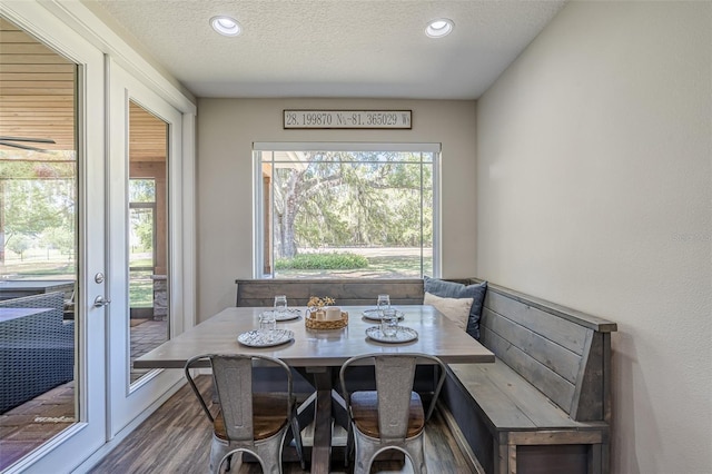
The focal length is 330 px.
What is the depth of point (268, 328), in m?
1.794
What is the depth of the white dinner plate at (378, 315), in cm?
214.5
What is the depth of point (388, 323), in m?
1.878
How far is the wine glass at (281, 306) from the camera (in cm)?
210.1
